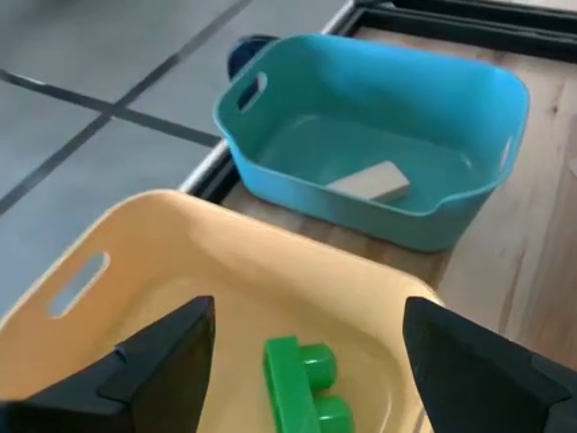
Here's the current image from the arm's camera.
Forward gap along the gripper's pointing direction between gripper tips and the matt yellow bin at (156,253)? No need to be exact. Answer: approximately 18 centimeters
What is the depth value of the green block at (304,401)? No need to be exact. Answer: approximately 23 centimeters
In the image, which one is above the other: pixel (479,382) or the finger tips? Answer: the finger tips
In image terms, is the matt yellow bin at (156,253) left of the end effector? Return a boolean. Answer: true
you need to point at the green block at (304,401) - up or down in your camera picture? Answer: down
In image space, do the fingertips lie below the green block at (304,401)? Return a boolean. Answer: false
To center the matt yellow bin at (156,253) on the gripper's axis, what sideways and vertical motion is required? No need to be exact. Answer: left: 9 centimeters / down: 5 centimeters
